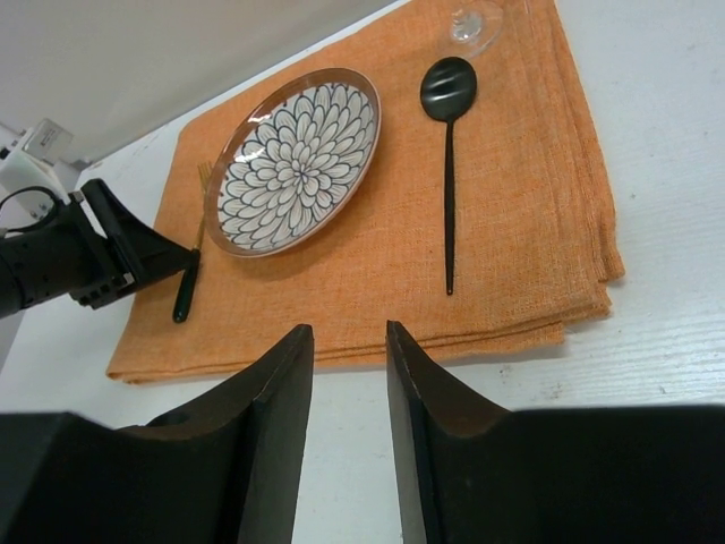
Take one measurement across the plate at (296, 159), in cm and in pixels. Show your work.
Actual span ~ 20.0 cm
Opposite edges: (215, 241), (371, 85)
Span in the image = sqrt((371 - 215)**2 + (241 - 85)**2) = 221 px
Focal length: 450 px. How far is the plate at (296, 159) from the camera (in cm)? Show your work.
Distance = focal length * actual span / span in the image = 450 * 20.0 / 221 = 40.7 cm
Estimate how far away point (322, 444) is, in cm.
31.8
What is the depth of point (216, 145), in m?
0.540
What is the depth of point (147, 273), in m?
0.401
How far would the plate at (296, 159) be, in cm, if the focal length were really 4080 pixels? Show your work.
Distance = focal length * actual span / span in the image = 4080 * 20.0 / 221 = 369.2 cm
